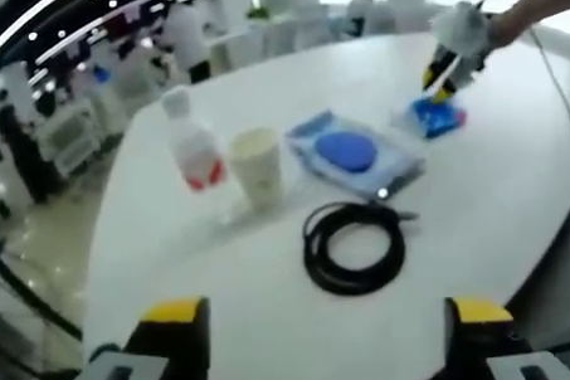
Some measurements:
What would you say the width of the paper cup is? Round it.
Around 6 centimetres, I'd say.
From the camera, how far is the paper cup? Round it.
The paper cup sits about 29 centimetres away.
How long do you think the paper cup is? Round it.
It's about 10 centimetres long.
